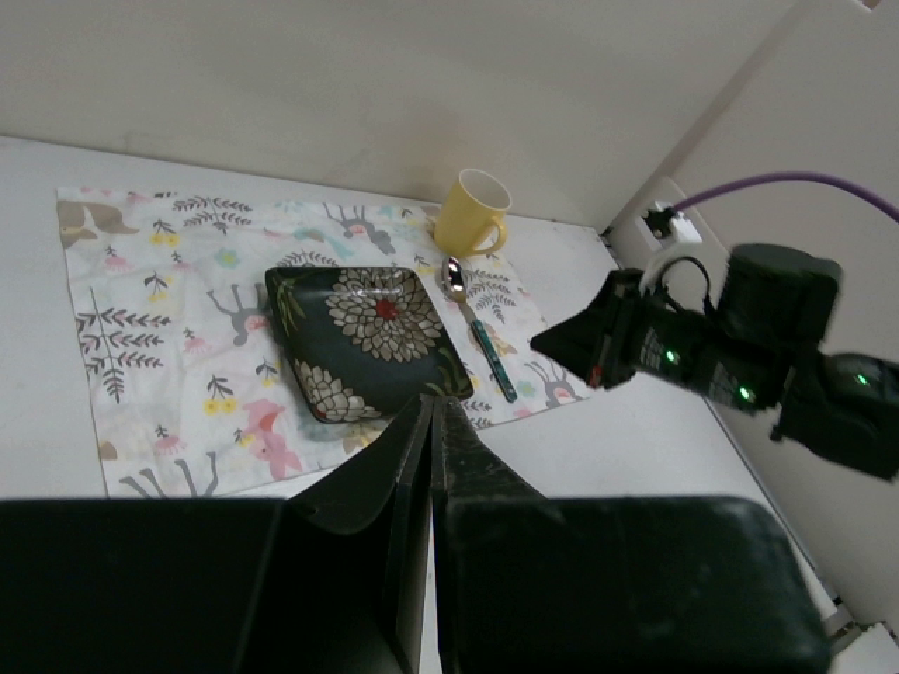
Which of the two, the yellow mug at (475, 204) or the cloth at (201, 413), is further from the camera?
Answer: the yellow mug
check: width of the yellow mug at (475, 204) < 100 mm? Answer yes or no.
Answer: yes
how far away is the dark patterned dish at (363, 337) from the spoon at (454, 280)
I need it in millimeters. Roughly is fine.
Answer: 173 mm
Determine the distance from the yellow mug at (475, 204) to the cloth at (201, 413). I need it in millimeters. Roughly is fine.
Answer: 411 mm
